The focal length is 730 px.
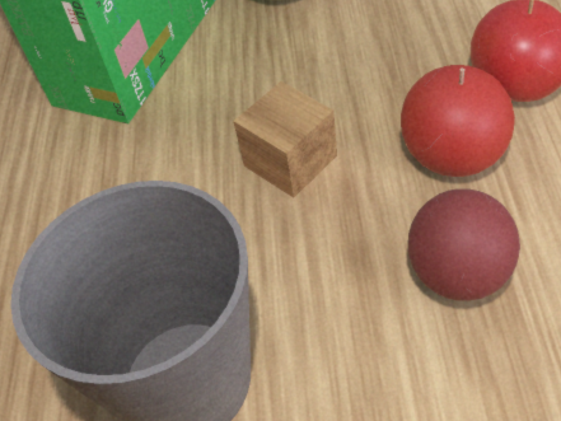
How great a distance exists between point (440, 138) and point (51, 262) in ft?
0.67

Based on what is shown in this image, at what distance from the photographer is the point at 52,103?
499mm

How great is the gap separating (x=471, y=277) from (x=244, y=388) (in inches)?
4.67

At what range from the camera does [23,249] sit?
43.6 centimetres

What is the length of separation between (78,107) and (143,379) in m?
0.27

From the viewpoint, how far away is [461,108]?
0.39 meters

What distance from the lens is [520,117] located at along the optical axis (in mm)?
452

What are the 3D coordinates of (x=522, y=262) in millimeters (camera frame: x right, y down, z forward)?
(131, 29, 391)

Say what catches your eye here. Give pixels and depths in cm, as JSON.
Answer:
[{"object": "ball", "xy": [463, 244], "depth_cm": 34.2}, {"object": "block", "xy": [286, 138], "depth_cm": 40.9}]

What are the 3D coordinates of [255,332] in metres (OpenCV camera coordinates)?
(-0.012, 0.062, 0.387)

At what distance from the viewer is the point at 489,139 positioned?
1.274 ft

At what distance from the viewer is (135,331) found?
1.233 ft

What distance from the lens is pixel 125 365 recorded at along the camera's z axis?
1.231 ft

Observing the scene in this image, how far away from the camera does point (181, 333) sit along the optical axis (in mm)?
388

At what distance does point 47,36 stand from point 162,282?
17.6cm
